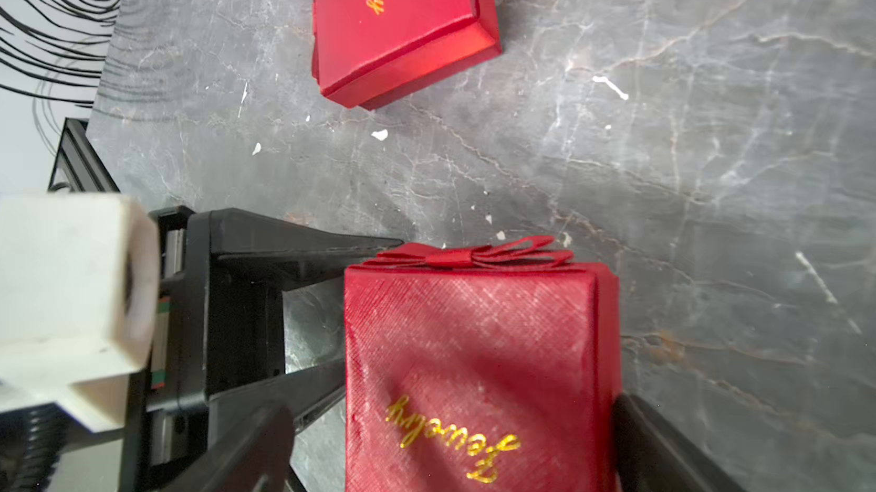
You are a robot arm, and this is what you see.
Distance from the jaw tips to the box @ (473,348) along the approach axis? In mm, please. roughly 7 mm
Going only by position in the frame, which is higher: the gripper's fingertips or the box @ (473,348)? the box @ (473,348)
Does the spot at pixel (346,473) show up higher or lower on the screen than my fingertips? lower
